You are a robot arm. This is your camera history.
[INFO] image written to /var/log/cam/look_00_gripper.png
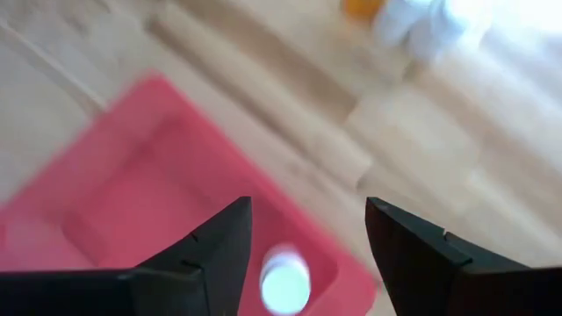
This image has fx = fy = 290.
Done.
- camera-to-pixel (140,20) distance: 0.31 m
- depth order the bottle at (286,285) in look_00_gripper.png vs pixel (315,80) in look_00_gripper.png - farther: pixel (315,80) in look_00_gripper.png
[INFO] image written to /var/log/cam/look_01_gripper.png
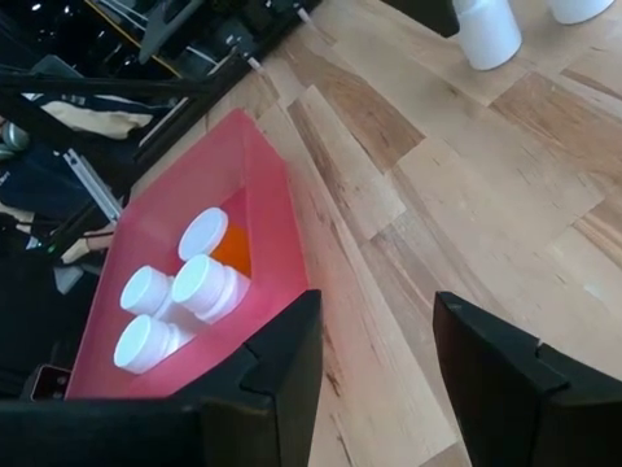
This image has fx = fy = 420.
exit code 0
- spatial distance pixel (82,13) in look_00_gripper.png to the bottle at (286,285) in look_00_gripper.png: 0.35 m
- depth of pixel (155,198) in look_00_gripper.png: 0.28 m
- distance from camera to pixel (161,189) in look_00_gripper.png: 0.28 m
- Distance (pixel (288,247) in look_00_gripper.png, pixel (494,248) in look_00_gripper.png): 0.21 m
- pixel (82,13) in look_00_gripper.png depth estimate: 0.31 m
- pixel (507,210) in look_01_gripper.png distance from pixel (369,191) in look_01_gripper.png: 0.12 m
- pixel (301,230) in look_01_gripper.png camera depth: 0.36 m
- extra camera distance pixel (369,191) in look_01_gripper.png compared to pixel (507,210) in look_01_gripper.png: 0.09 m
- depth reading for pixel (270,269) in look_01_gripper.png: 0.27 m
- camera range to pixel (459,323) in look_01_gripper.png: 0.08 m
